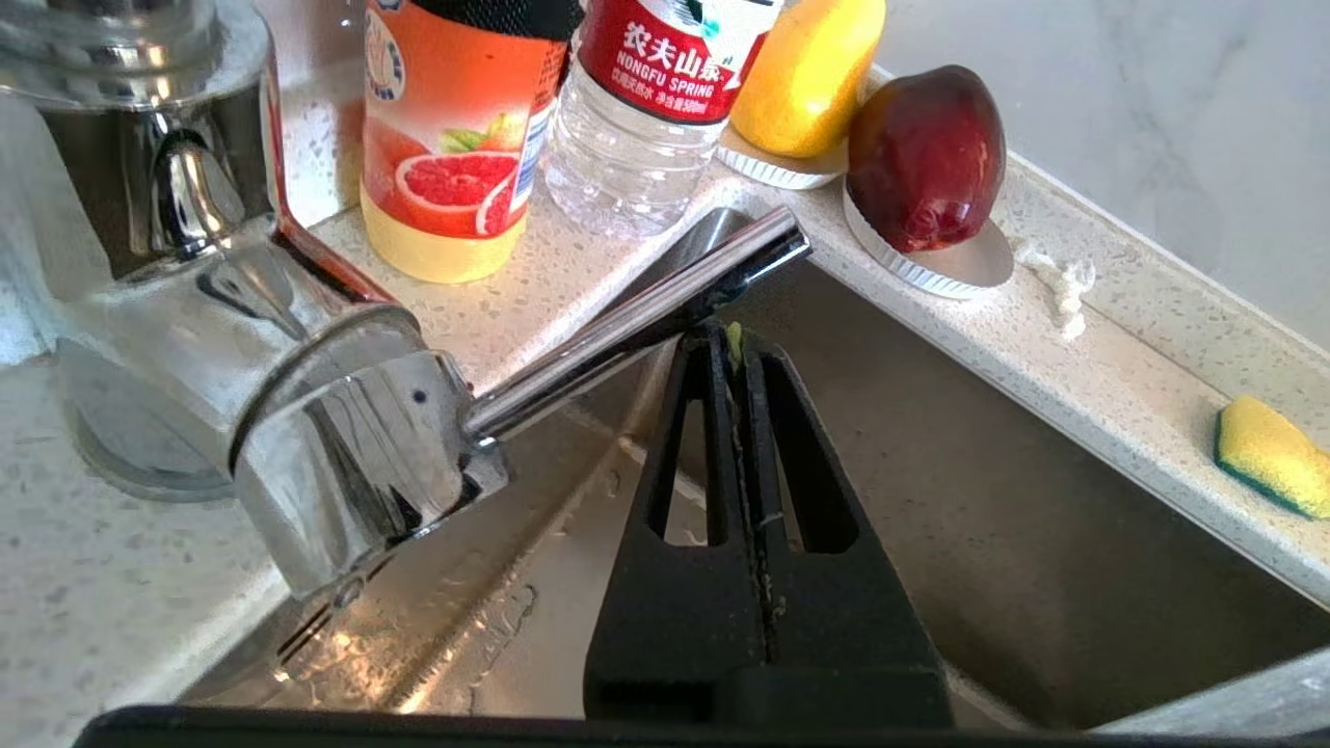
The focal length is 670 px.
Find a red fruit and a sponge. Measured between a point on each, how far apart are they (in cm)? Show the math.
Red fruit: at (926, 175), depth ~ 33.5 cm
Sponge: at (1268, 455), depth ~ 34.6 cm
Gap across the image ~ 23.3 cm
Depth gap = 34.6 - 33.5 = 1.1 cm
Total distance = sqrt(gap across the image**2 + depth gap**2) = sqrt(23.3**2 + 1.1**2) = 23.3 cm
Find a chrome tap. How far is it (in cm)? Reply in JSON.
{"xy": [256, 382], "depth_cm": 12.1}
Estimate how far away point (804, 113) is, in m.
0.361
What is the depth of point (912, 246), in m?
0.356
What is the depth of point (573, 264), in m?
0.284
